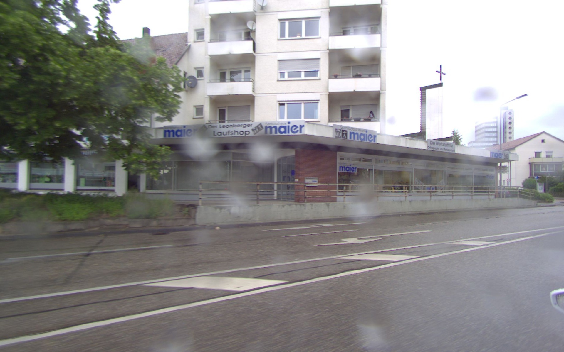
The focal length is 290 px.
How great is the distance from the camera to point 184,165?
54.6ft

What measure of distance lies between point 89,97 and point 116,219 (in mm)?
4061

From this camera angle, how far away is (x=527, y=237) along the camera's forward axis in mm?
7788

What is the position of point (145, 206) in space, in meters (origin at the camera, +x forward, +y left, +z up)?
(10.83, 5.19, -1.01)

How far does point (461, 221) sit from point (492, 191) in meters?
17.9

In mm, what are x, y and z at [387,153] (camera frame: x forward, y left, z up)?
(18223, -6508, 1468)

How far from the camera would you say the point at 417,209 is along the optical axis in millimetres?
17072

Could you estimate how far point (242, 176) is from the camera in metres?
16.5

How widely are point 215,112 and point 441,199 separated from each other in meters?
16.7

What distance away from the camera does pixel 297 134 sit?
13.8 metres

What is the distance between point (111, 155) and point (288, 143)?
794cm

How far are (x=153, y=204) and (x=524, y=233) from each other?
39.2 feet

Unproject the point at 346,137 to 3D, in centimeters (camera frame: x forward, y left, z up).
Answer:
(1457, -315, 196)

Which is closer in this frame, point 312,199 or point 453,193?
point 312,199

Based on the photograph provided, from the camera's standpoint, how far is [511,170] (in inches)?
2236

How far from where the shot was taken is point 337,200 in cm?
1390

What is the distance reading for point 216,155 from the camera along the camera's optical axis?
622 inches

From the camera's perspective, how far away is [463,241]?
23.6 feet

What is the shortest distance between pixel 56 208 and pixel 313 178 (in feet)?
35.4

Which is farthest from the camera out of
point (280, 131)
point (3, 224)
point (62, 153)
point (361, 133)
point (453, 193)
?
point (453, 193)

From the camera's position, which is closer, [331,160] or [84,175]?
[331,160]

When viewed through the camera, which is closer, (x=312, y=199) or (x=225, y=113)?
(x=312, y=199)

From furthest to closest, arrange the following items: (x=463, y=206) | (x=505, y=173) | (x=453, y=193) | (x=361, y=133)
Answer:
1. (x=505, y=173)
2. (x=453, y=193)
3. (x=463, y=206)
4. (x=361, y=133)
